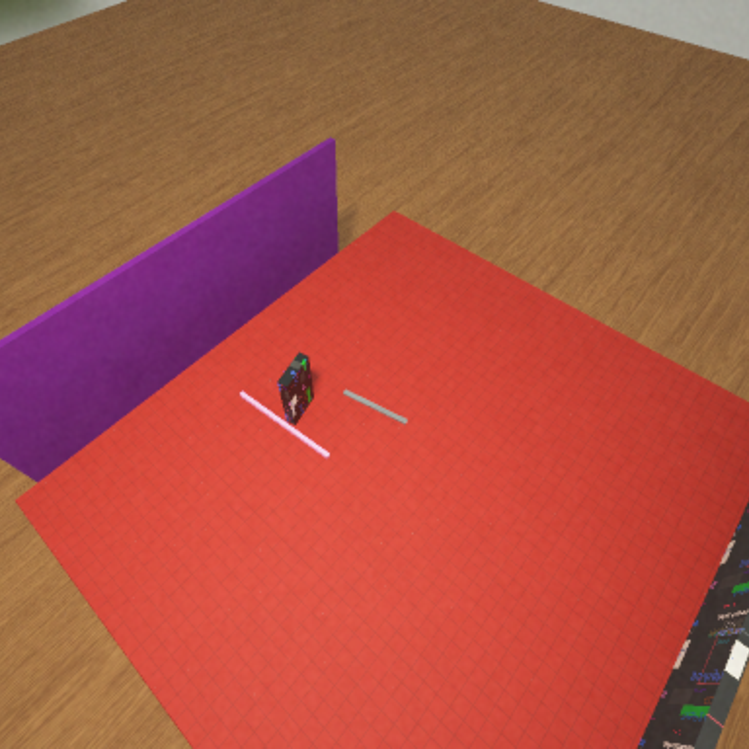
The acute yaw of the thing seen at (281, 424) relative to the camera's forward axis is 58 deg.
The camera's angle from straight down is 34 deg.
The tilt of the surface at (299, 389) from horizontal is 90 deg.
